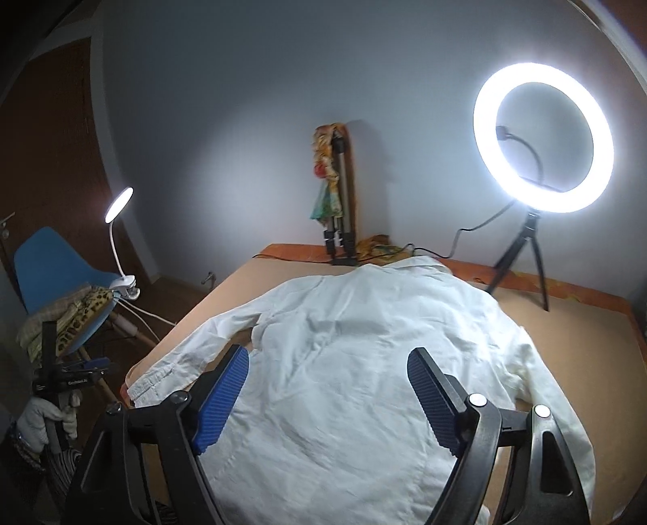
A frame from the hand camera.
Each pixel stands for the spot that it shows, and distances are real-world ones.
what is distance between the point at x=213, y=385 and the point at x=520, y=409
around 38.4 cm

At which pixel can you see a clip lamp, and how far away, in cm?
x=119, y=204, 43.2 cm

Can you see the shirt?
yes

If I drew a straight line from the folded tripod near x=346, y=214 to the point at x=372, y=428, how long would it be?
around 46.0 cm

